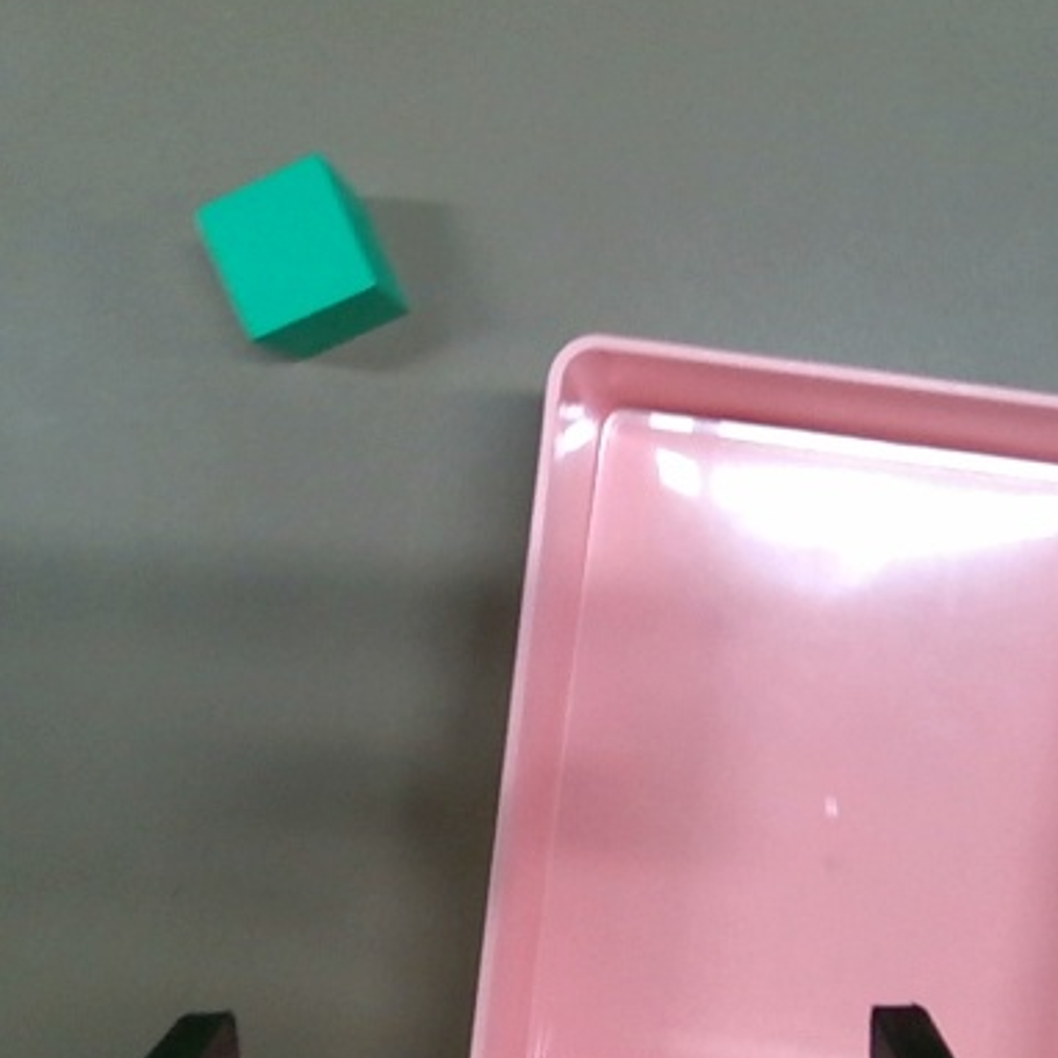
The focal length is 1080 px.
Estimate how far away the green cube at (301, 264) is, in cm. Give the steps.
Actual size ~ 6.0 cm
Opposite edges: (260, 177), (337, 341)
Size in pixels = sqrt((337 - 260)**2 + (341 - 177)**2) = 181 px
Distance from the camera = focal length * actual size / size in pixels = 1080 * 6.0 / 181 = 35.8 cm
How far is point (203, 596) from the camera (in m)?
0.43
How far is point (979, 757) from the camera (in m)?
0.42
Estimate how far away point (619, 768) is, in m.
0.43
